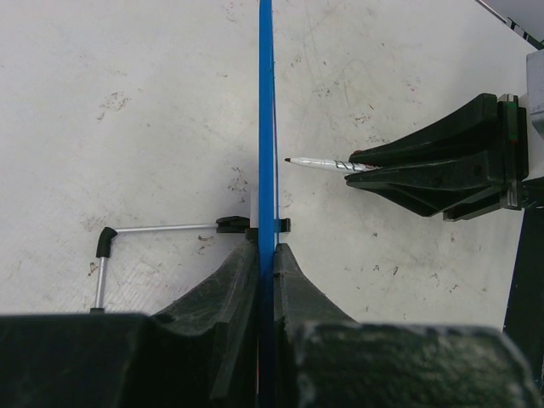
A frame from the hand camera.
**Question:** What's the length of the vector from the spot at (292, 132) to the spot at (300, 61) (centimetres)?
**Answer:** 9.9

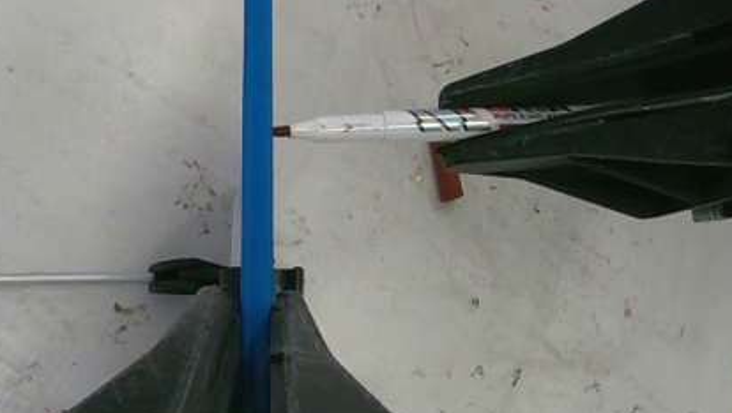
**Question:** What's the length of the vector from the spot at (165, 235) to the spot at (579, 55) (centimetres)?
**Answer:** 20.1

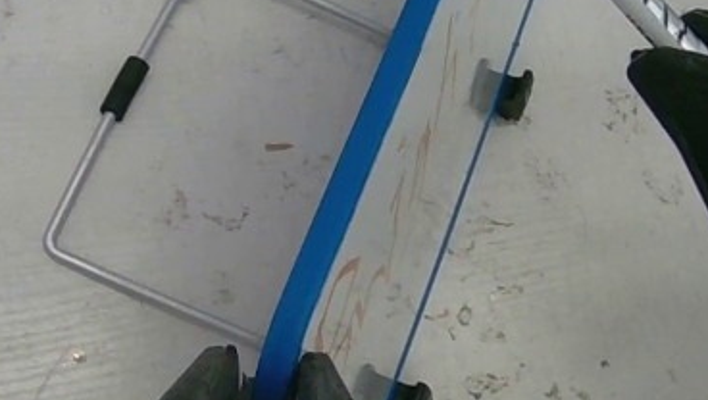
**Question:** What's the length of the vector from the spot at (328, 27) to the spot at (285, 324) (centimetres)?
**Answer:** 28.3

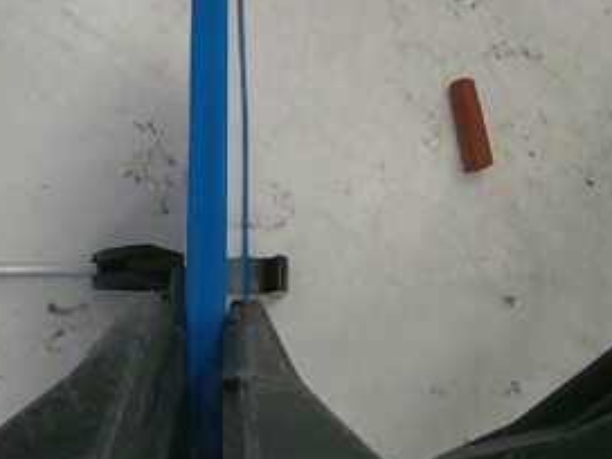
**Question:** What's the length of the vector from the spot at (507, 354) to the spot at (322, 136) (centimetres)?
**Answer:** 11.7

